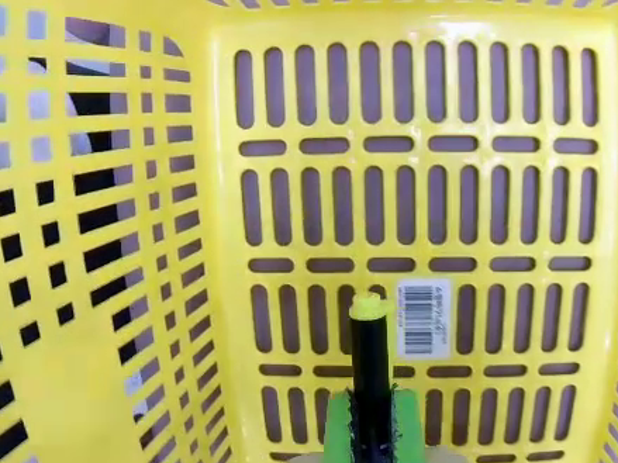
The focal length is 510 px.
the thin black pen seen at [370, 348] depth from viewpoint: 0.129 m
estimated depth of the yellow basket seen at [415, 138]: 0.211 m
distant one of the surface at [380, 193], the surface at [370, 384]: The surface at [380, 193]
